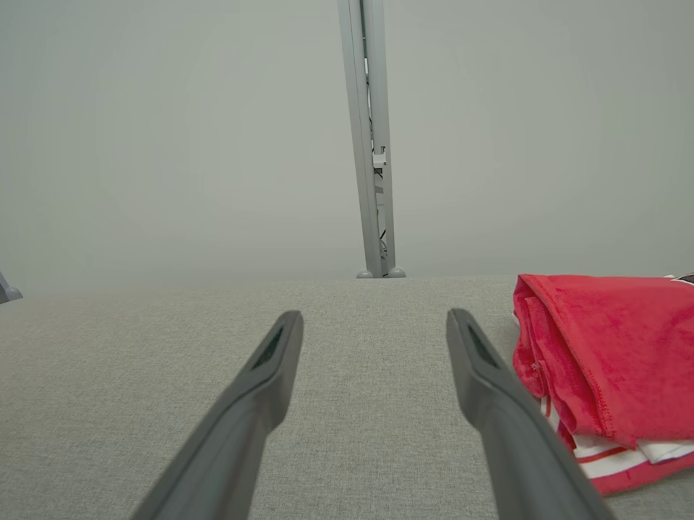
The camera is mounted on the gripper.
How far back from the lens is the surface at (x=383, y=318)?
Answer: ~39.5 centimetres
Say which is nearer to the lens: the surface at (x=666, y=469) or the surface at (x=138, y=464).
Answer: the surface at (x=666, y=469)
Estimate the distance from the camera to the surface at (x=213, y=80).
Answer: ~70.7 centimetres
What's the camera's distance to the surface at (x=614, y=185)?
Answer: ~67.0 centimetres
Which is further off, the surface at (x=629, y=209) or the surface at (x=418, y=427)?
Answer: the surface at (x=629, y=209)
